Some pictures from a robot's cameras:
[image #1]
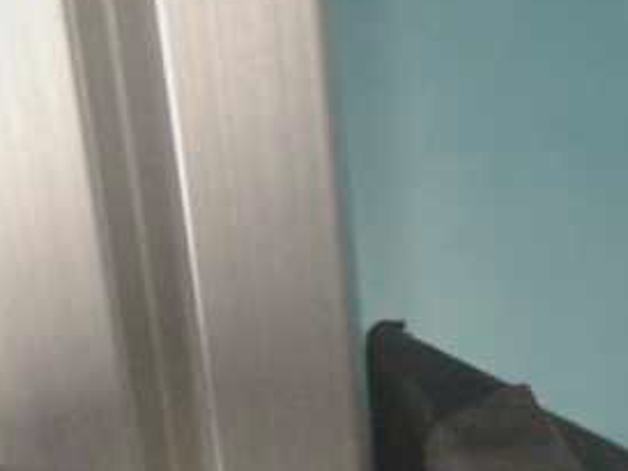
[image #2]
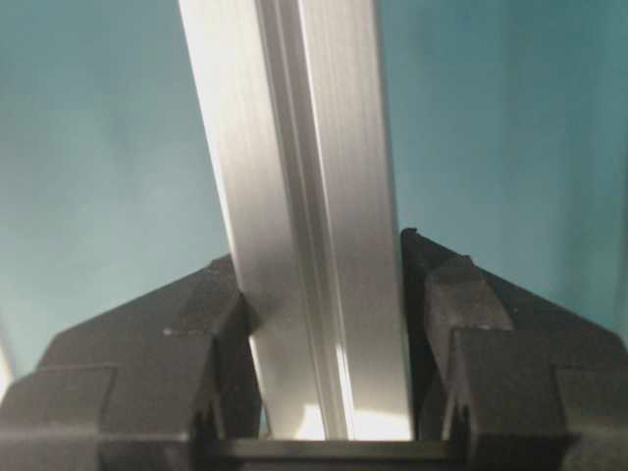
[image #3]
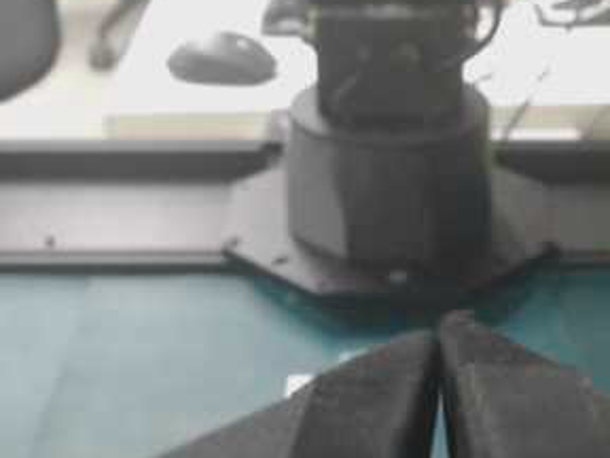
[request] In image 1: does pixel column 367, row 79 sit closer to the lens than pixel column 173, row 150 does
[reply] no
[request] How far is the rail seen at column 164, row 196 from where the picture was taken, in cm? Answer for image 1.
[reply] 11.1
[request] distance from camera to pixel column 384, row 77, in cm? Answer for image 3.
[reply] 68.1
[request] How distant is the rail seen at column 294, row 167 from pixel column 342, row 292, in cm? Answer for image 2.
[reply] 2.5
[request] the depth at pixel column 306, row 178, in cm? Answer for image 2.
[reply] 11.1
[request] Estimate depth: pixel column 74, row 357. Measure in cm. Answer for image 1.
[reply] 11.1
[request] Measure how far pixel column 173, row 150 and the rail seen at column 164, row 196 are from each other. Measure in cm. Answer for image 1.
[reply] 0.4
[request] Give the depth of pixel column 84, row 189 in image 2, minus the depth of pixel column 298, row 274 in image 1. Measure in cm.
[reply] 32.4
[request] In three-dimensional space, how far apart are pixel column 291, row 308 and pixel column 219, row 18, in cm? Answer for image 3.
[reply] 113.2
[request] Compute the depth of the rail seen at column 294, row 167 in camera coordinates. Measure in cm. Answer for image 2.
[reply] 10.9
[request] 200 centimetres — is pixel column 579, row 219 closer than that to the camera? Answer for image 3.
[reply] yes
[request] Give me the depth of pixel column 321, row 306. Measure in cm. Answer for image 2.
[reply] 12.0
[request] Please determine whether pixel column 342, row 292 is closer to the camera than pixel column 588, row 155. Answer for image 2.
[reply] yes
